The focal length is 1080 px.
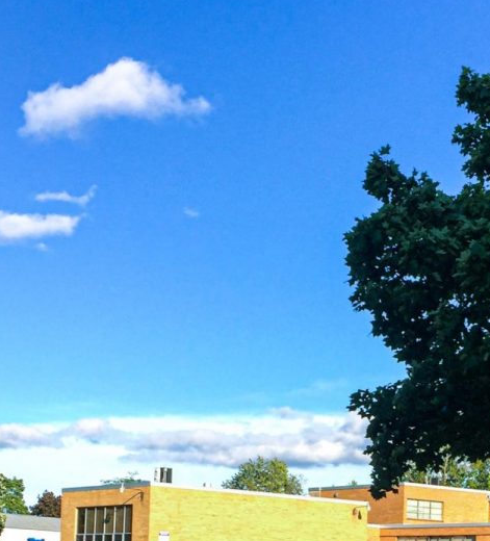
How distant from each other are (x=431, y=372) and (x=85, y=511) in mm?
44638

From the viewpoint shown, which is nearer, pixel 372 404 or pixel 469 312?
pixel 469 312

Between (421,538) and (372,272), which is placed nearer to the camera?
(372,272)

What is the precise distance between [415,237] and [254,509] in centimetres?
4333

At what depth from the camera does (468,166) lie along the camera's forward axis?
67.6 feet

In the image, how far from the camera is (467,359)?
53.4 feet

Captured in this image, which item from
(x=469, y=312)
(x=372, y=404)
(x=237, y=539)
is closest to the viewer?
(x=469, y=312)

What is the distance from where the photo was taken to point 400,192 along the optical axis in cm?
2011

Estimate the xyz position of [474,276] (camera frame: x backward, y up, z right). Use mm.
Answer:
(-14992, -78, 3200)

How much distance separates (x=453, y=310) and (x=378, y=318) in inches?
111

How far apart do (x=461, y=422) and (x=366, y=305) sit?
265 centimetres

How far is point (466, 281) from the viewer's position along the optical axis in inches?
594

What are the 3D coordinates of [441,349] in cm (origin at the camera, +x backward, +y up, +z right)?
(-1690, -123, 309)

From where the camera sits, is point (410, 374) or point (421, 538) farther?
point (421, 538)

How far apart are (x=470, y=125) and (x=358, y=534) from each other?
46.9 meters

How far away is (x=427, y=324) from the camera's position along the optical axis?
62.0 ft

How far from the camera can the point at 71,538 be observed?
60.5 metres

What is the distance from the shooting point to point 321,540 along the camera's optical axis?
203ft

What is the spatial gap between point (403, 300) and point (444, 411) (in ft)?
6.72

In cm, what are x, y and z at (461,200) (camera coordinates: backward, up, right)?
(-1848, 120, 370)

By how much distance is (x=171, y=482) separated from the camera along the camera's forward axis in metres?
55.9

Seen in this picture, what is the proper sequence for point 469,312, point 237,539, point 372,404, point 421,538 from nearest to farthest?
point 469,312 → point 372,404 → point 237,539 → point 421,538

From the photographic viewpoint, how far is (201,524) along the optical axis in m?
56.2
